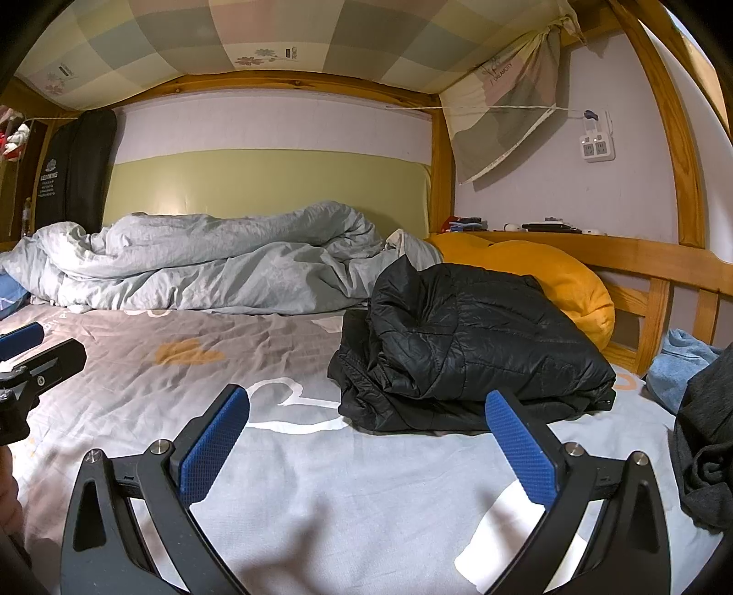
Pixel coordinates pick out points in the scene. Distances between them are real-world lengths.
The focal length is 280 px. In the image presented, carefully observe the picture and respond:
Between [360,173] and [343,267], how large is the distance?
53.9 centimetres

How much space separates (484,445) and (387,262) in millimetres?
633

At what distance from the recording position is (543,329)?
0.844 ft

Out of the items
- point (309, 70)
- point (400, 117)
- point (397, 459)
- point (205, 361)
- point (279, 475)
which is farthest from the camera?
point (400, 117)

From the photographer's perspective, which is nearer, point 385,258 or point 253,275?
point 253,275

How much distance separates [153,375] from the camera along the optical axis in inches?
12.07

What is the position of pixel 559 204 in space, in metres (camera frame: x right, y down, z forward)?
(0.565, -0.296, 0.638)

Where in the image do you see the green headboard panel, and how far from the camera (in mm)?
[183, 202], 900 mm

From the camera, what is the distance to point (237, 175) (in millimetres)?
948

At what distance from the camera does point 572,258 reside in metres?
0.401

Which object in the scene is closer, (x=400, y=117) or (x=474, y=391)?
(x=474, y=391)

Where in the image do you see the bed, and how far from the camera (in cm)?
(367, 513), 14.7 cm

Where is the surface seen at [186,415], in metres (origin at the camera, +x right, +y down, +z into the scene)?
(-0.189, 0.117, 0.240)

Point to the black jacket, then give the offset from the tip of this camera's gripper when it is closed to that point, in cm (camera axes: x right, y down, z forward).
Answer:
(481,339), offset (9.9, -0.8, 9.6)

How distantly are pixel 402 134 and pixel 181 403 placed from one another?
1.282 metres

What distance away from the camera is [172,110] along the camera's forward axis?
777mm

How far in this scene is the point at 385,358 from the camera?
0.231 metres

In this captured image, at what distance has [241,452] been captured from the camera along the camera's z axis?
0.201 m

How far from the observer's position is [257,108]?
0.900 metres

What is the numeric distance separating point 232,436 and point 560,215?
88.0 cm
